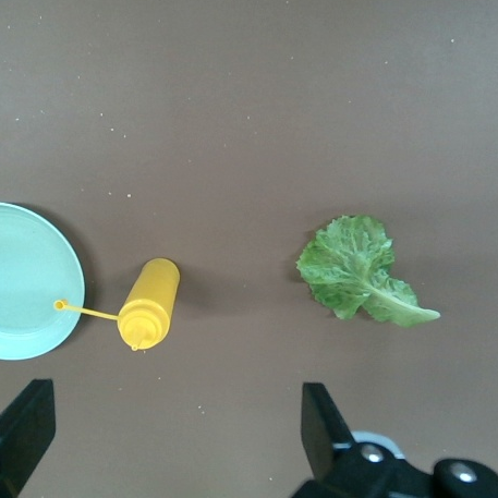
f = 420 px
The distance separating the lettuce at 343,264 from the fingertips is 371 millimeters.
